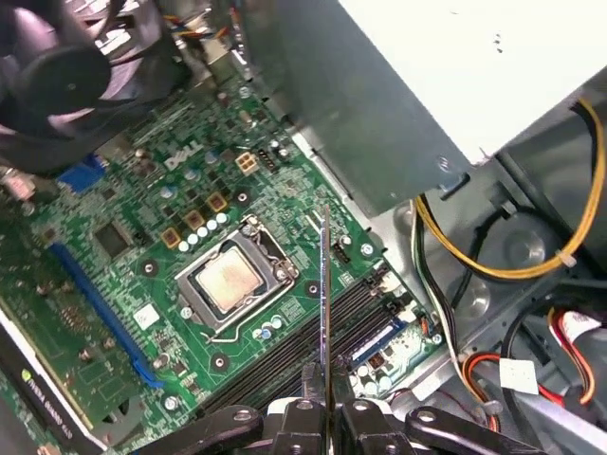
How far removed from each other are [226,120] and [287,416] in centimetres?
20.0

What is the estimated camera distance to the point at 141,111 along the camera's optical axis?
196 mm

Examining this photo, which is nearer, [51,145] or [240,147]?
[51,145]

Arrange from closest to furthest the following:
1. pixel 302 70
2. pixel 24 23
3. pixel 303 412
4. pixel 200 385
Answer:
1. pixel 303 412
2. pixel 24 23
3. pixel 302 70
4. pixel 200 385

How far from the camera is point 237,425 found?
0.091m

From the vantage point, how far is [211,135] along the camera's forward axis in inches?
9.78

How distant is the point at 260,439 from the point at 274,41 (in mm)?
170

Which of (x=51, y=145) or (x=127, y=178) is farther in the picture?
(x=127, y=178)

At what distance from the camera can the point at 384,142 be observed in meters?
0.150

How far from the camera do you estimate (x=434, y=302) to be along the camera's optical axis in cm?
23.9

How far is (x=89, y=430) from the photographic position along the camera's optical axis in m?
0.165

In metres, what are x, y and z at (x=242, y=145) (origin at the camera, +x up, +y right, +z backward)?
(0.058, -0.039, -0.248)

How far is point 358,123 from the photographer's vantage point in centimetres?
15.9

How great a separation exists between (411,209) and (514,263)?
82mm

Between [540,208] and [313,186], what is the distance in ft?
0.520

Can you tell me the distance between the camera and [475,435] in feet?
0.297

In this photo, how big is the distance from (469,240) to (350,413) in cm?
19.2

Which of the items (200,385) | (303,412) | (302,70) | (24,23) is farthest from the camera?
(200,385)

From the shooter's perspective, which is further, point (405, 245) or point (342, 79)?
point (405, 245)

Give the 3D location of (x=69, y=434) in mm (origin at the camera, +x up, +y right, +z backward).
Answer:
(-90, -103, -165)

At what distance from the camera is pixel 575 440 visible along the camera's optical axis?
0.145 meters

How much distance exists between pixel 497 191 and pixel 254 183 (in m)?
0.168

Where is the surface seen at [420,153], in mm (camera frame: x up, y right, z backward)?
(27, 41, -129)
